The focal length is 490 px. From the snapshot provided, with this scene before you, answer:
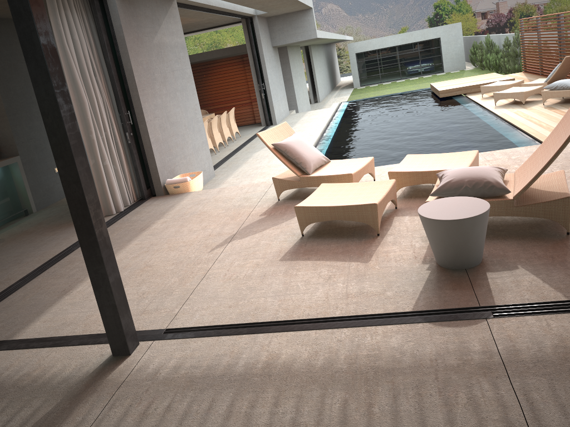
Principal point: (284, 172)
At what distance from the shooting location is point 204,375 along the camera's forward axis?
267cm

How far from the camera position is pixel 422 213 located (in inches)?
134

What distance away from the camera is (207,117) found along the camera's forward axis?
1335cm

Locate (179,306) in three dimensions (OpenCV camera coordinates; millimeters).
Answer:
(-767, 979, 3579)

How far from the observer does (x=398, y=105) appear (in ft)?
47.0

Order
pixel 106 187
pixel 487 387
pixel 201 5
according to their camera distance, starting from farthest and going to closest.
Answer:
1. pixel 201 5
2. pixel 106 187
3. pixel 487 387

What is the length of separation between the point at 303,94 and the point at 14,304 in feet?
56.9

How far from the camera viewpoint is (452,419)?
2.05 metres

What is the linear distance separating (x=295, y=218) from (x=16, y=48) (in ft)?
18.3

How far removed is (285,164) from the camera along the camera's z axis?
5.59m

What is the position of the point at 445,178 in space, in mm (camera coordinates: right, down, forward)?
(1301, 53, 3984)

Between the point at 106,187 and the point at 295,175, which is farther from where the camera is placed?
the point at 106,187

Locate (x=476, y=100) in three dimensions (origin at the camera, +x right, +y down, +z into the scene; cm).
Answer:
(485, -183, 1247)

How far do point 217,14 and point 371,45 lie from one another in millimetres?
20015

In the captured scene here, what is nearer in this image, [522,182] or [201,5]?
[522,182]

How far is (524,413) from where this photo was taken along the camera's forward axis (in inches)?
79.1

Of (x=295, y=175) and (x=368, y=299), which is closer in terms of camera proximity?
(x=368, y=299)

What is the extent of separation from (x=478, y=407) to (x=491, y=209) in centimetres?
193

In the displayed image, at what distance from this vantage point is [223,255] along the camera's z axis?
441 centimetres

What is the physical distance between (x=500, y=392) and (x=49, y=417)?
2.23m

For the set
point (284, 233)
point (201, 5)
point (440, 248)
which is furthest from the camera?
point (201, 5)

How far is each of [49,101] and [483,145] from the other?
6807 millimetres

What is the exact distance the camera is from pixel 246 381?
255cm
